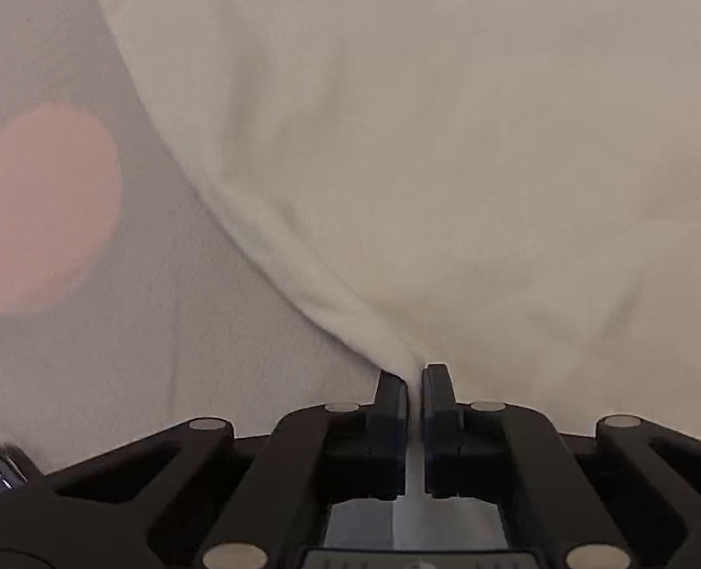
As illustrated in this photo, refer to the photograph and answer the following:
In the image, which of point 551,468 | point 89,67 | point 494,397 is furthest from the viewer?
point 89,67

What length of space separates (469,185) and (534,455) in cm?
11.6

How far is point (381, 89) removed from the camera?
0.639 ft

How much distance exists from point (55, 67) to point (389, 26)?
0.413 feet

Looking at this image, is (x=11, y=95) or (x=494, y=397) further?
(x=11, y=95)

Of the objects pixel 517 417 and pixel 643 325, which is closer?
pixel 517 417

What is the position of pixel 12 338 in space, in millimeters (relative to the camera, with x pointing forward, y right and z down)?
(197, -121, 21)

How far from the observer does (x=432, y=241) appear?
7.39 inches

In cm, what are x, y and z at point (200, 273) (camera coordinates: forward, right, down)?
(19.3, -4.7, -0.3)

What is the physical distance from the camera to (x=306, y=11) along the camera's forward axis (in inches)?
7.83

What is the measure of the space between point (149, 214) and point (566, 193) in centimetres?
13.6

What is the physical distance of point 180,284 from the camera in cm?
19.3

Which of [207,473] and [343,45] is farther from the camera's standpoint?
[343,45]

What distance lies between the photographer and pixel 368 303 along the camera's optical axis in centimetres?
18.5

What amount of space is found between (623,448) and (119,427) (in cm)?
15.9

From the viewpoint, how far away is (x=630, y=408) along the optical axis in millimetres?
181

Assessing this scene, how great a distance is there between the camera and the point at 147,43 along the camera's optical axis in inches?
7.85

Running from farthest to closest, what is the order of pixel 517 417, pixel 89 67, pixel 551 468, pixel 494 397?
pixel 89 67 → pixel 494 397 → pixel 517 417 → pixel 551 468

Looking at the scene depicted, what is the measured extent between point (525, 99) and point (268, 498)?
0.16 m

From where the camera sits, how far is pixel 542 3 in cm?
19.9

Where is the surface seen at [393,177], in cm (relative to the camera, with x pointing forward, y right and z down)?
(19.0, 1.3, -3.3)

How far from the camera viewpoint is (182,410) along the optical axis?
0.624ft

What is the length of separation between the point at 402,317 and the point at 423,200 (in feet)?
0.12
